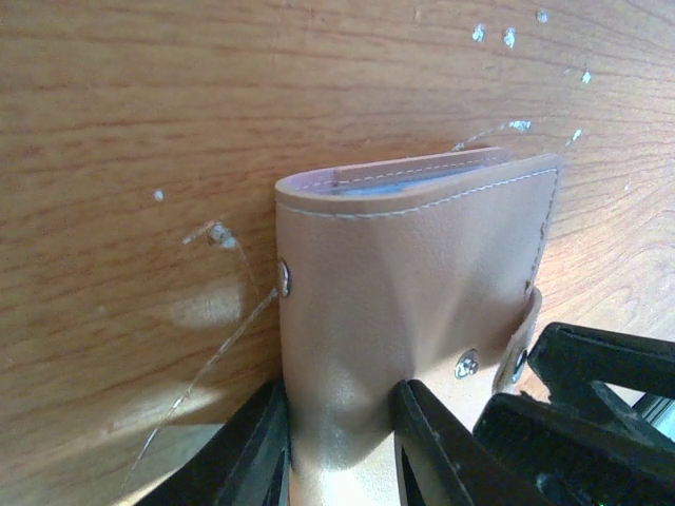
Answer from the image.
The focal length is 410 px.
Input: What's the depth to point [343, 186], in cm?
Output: Roughly 8.3 cm from the viewpoint.
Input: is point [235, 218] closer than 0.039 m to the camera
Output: no
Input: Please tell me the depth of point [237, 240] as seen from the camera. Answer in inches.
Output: Depth: 3.0 in.
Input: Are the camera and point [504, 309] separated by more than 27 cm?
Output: no
